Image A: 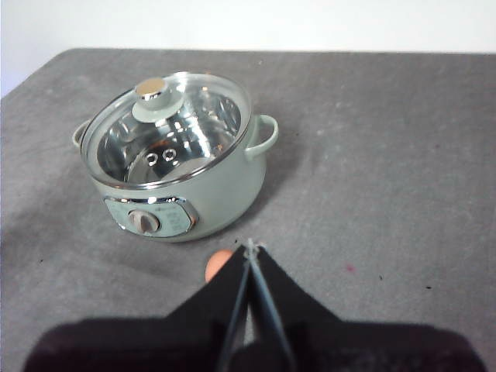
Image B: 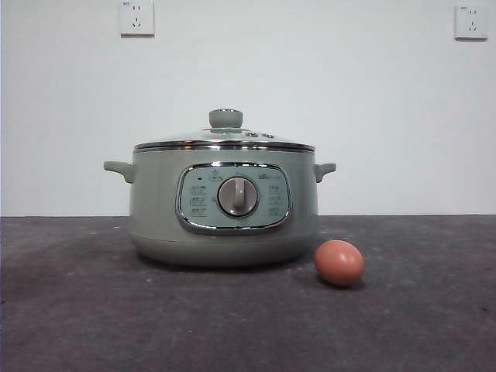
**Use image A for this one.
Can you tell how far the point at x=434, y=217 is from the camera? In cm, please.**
around 46.5 cm

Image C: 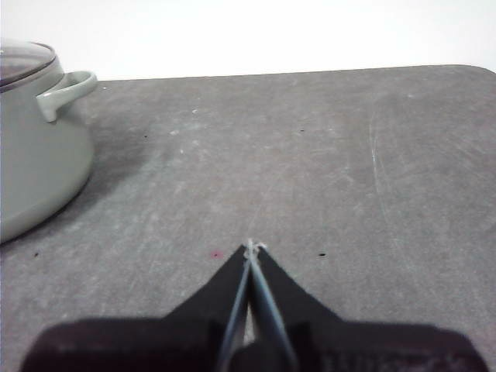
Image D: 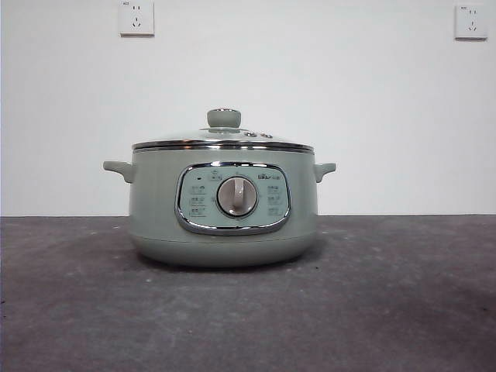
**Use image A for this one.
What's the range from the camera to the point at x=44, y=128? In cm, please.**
around 76.2 cm

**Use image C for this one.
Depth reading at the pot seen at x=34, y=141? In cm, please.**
around 29.6 cm

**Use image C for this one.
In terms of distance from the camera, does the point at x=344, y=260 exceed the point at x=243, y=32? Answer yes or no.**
no

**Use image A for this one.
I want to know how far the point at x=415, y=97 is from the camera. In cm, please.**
around 62.8 cm

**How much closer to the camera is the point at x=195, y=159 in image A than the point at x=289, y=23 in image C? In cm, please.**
9.0 cm

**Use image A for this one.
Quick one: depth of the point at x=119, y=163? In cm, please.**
around 50.4 cm

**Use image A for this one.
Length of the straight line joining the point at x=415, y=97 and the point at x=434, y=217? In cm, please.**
around 26.3 cm

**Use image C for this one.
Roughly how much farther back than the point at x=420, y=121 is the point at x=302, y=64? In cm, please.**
around 21.6 cm

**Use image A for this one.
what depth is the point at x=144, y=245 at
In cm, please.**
around 51.5 cm

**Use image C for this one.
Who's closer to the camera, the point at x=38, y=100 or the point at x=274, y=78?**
the point at x=38, y=100

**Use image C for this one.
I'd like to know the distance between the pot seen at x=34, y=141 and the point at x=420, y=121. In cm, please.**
around 46.4 cm

